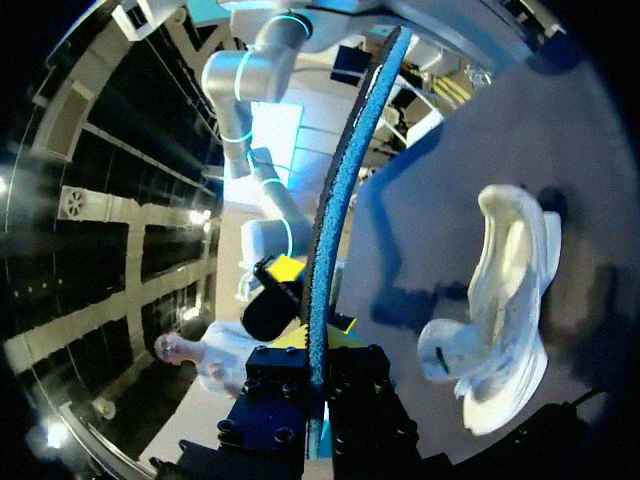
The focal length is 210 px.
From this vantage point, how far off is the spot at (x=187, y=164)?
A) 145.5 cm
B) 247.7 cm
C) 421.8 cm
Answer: C
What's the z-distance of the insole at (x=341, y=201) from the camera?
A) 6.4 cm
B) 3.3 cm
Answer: A
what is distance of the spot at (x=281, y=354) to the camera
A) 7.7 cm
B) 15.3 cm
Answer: A
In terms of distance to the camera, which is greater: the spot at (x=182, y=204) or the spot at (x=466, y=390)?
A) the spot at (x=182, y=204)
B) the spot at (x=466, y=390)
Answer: A
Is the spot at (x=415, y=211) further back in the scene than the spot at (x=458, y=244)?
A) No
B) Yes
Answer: B
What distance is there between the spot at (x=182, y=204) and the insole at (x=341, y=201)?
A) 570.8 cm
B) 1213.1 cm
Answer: A
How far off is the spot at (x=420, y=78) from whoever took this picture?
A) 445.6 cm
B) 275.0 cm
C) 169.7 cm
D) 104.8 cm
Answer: C
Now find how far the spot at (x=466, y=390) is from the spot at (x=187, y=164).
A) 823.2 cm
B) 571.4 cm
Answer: B
